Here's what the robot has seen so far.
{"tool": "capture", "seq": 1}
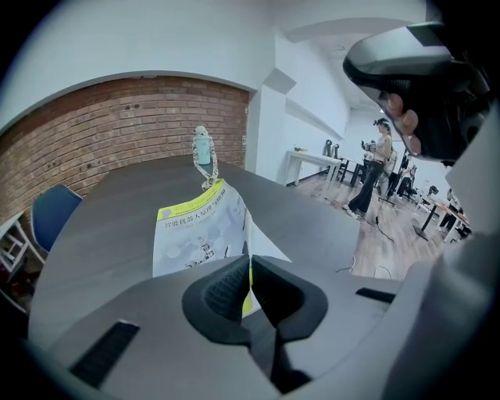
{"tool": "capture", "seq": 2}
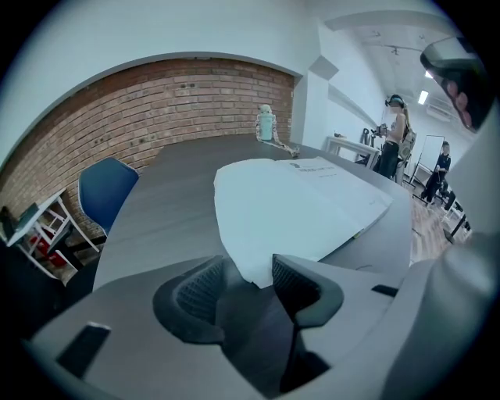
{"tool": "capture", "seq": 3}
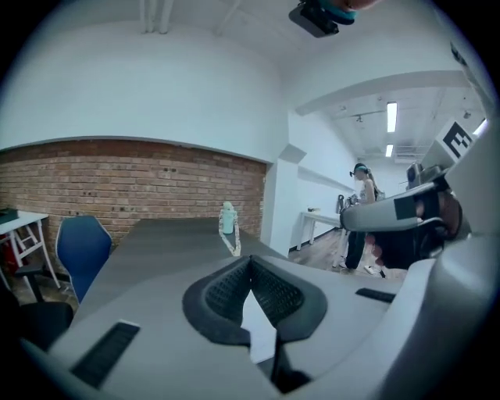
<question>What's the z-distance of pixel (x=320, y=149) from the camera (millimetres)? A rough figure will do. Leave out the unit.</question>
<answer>2192</answer>
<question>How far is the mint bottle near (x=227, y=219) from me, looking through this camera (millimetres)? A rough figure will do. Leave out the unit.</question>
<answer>836</answer>
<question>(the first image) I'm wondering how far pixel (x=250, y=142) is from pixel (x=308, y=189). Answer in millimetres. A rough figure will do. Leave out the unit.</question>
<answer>1930</answer>
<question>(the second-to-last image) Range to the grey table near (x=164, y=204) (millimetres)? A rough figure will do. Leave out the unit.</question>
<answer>203</answer>
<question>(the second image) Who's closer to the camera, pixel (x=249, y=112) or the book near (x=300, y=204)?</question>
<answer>book near (x=300, y=204)</answer>
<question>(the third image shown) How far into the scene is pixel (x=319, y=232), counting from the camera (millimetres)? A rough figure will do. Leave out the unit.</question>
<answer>2787</answer>
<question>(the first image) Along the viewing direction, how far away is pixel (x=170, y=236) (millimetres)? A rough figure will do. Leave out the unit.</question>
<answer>194</answer>
